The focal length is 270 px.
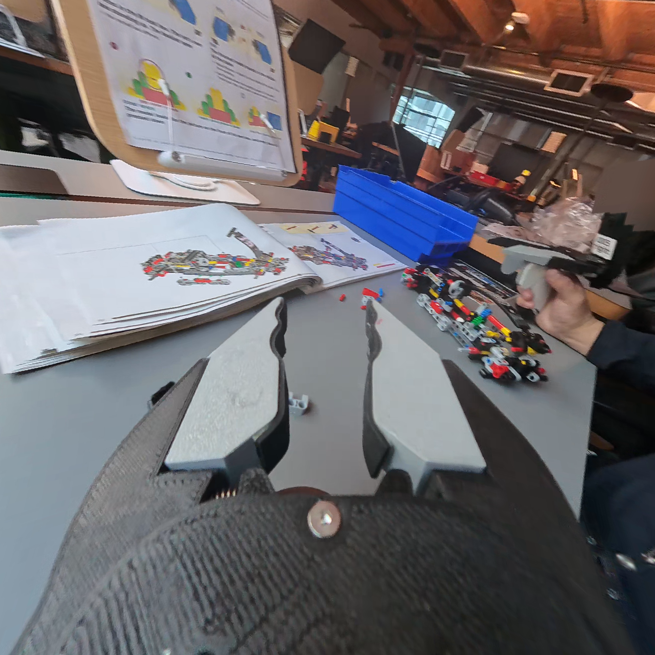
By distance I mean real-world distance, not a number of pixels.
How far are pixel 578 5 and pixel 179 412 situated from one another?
727.6 centimetres

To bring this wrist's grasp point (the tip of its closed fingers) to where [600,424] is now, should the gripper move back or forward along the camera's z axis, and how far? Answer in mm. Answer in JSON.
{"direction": "forward", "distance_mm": 347}

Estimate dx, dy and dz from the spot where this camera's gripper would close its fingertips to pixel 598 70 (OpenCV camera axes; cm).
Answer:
(482.0, -455.6, 474.0)

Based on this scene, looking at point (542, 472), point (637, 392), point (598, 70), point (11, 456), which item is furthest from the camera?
point (598, 70)

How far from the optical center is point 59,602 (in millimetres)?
44

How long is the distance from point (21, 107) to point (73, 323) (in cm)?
203.9

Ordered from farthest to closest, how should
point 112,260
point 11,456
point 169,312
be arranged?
point 112,260, point 169,312, point 11,456

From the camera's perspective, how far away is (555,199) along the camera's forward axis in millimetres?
4252

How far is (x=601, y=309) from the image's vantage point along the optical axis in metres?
0.53

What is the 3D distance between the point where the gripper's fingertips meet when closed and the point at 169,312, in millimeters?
147

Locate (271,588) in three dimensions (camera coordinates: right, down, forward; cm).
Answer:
(-0.9, 4.0, 4.2)

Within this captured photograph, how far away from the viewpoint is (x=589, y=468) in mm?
314

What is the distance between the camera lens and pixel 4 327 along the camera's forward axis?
0.607 feet

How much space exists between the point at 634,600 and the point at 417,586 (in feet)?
0.90

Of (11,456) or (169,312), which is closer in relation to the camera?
(11,456)

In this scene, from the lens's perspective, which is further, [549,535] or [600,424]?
[600,424]

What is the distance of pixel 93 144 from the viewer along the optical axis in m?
2.05

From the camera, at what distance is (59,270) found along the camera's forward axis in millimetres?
236

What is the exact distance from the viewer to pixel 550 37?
483.5 cm

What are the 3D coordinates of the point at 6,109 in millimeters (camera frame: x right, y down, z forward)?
(-1505, -1023, 1291)

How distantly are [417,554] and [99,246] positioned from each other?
0.36m

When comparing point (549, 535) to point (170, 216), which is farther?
point (170, 216)

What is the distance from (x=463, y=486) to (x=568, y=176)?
6.85 m

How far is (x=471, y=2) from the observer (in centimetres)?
435.7

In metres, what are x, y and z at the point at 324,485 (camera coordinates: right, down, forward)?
(-0.002, 0.098, 0.171)

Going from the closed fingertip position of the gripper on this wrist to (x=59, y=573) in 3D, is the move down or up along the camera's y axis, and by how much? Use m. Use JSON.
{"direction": "down", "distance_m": 0.057}

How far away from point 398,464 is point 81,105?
6.876ft
